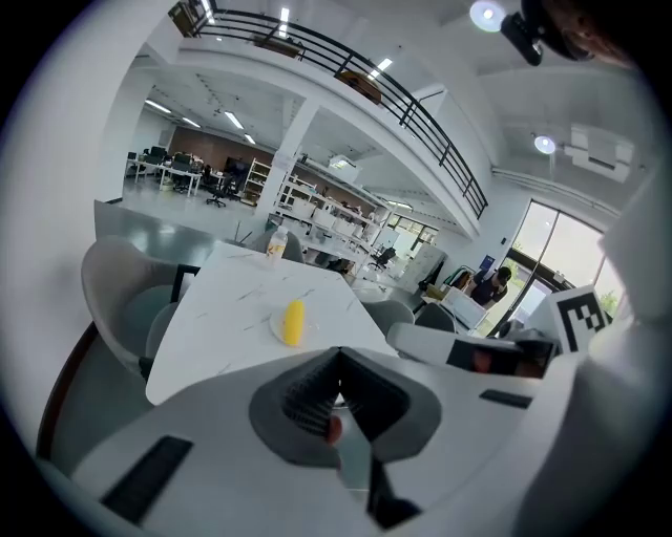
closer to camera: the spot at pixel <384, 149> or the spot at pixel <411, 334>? spot at pixel <411, 334>
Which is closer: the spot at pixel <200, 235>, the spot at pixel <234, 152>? spot at pixel <200, 235>
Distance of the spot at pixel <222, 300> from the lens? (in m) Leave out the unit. 0.39
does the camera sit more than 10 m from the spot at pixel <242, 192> No.
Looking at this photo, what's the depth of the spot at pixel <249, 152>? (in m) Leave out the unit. 4.60
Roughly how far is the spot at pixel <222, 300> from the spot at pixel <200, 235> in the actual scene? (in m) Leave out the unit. 2.39
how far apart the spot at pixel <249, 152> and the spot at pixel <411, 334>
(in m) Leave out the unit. 7.02
